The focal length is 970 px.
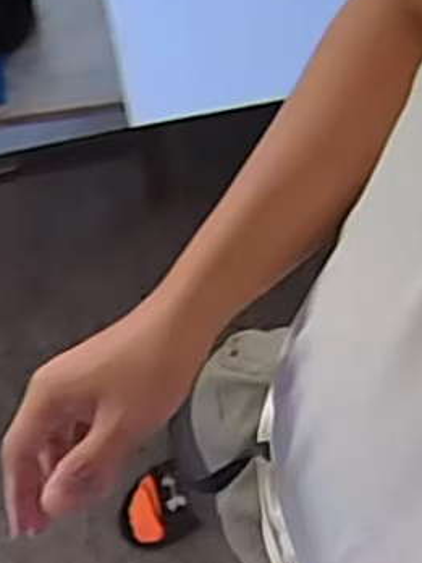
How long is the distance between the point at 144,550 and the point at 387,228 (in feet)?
3.94

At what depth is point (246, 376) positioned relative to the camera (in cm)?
78.7

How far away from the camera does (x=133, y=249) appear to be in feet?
5.58

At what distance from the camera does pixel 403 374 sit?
0.41 m

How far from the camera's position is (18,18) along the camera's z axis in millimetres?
965

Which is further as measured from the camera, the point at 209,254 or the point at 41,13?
the point at 41,13

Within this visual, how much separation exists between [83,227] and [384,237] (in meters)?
1.32

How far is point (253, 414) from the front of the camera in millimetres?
759

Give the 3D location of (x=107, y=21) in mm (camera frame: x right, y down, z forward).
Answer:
(-106, -267, 984)

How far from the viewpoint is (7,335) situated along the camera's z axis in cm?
164.1

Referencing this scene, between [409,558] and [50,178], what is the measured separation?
1.36 metres

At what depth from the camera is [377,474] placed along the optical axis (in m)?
0.47

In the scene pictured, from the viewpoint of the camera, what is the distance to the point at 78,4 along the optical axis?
985mm

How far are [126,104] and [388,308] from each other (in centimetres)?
58.8

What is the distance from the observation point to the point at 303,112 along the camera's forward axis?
54.4cm

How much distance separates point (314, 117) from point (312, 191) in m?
0.04

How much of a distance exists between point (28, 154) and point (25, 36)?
0.78 meters

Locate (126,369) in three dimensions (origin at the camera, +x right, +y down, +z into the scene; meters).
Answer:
(-0.047, 0.049, 0.534)

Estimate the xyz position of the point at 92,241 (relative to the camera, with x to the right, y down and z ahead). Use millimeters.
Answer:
(-211, -71, 1713)
